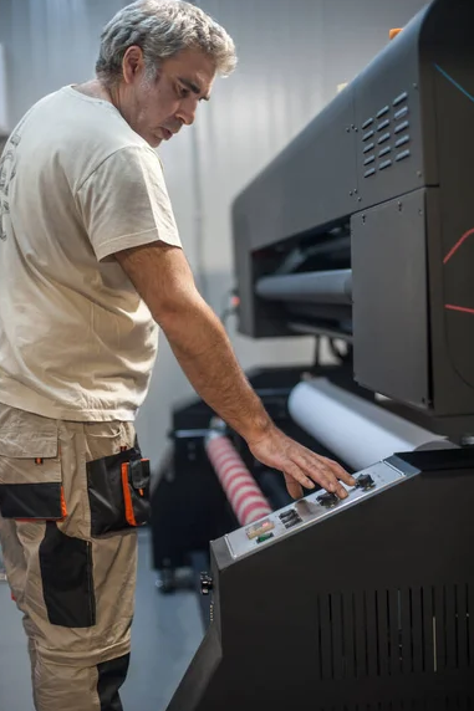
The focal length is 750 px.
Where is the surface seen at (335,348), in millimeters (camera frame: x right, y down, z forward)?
(342, -24, 2618)

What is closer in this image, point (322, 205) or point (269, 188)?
point (322, 205)

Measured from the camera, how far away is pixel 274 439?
4.06 ft

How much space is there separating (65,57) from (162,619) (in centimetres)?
235

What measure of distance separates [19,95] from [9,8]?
0.35m

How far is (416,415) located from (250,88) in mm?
1903

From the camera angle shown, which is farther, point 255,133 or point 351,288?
point 255,133

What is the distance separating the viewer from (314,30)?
326 cm

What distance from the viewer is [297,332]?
100 inches

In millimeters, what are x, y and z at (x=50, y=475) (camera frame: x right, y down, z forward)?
(-319, 205, 1287)

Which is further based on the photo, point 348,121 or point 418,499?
point 348,121

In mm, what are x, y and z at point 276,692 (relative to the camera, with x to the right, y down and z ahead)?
(55, 470, 1048)

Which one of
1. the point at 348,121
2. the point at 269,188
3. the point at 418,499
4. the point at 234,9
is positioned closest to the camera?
the point at 418,499

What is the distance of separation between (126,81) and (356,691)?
1092 mm

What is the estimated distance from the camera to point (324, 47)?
330 centimetres

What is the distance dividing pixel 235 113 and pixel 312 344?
3.64ft

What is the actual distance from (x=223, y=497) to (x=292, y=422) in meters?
0.45

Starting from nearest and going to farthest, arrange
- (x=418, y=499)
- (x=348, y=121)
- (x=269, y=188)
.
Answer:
1. (x=418, y=499)
2. (x=348, y=121)
3. (x=269, y=188)

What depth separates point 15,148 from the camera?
1.34 m

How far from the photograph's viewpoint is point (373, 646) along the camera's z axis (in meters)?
1.05

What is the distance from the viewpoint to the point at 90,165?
119cm

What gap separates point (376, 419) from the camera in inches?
71.6

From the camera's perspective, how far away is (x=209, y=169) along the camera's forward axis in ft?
11.2
